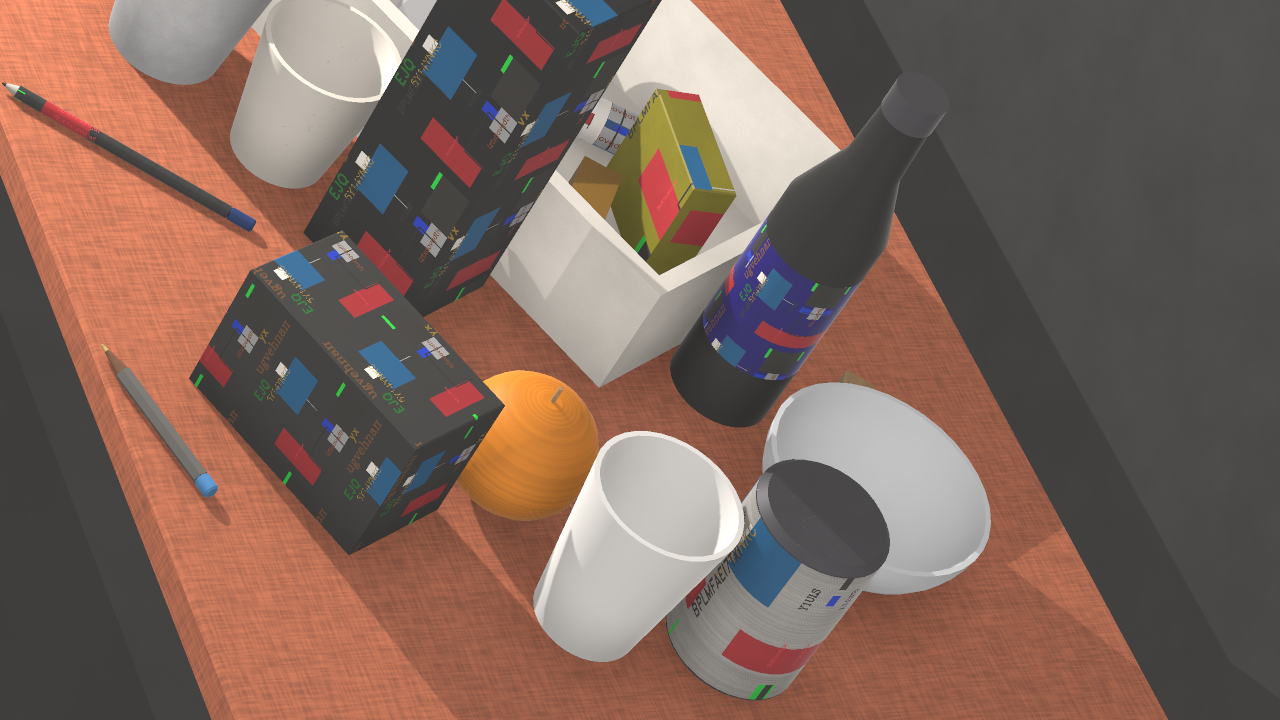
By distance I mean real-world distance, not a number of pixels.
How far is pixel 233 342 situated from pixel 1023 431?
0.718 metres

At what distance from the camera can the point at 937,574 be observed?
2.100 meters

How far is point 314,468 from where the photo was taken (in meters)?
1.985

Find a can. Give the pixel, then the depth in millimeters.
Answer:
[781, 580], 1983 millimeters

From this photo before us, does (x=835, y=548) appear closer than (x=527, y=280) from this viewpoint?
Yes

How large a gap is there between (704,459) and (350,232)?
241 millimetres

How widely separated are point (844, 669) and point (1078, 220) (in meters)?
0.511

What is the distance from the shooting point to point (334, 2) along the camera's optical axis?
7.024 feet

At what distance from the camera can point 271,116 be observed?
6.932ft

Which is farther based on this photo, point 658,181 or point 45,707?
point 658,181

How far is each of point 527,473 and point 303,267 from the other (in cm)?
15.1

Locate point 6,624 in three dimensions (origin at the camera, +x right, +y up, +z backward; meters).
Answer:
(-0.217, -0.091, -1.394)

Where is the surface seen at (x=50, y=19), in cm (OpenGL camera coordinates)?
(-31.3, 18.1, -215.5)

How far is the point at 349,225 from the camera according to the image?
2.109 meters

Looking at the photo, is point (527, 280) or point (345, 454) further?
point (527, 280)

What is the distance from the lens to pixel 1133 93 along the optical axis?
8.102 ft

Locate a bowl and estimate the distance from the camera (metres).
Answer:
(895, 473), 2.189 metres

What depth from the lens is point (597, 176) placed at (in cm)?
221.5

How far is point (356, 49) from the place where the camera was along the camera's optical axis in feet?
7.061
